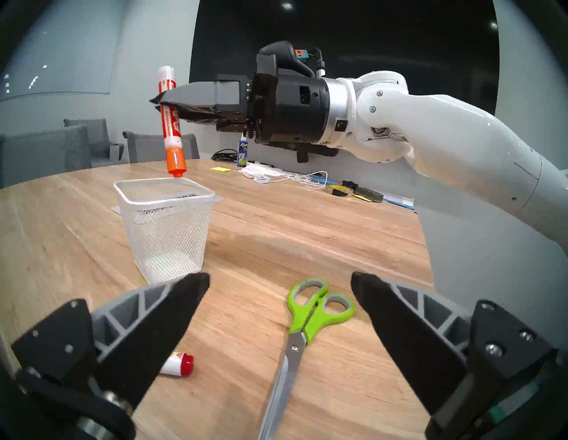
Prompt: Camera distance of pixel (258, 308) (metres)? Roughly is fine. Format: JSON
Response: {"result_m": 0.24}

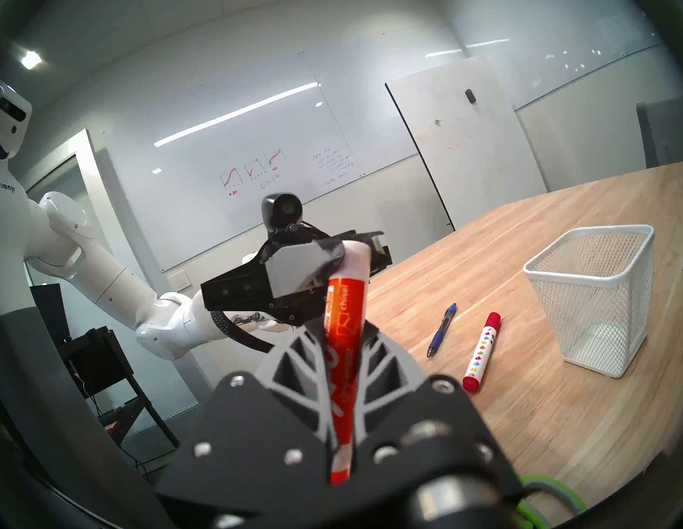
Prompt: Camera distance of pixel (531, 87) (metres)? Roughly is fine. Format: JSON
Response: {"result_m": 2.01}

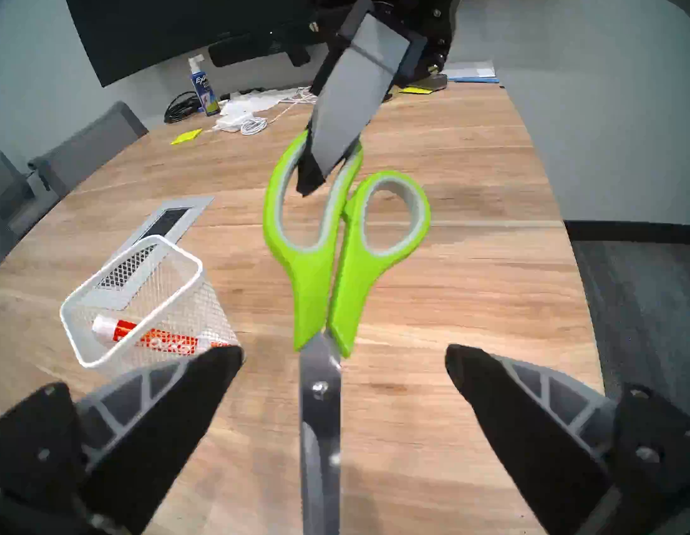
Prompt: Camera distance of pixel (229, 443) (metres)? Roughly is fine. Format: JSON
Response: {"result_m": 0.22}

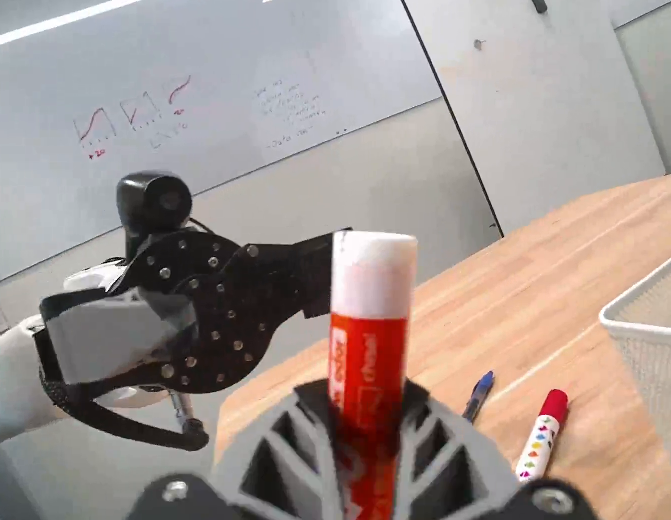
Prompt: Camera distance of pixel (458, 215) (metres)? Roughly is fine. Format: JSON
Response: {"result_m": 2.37}

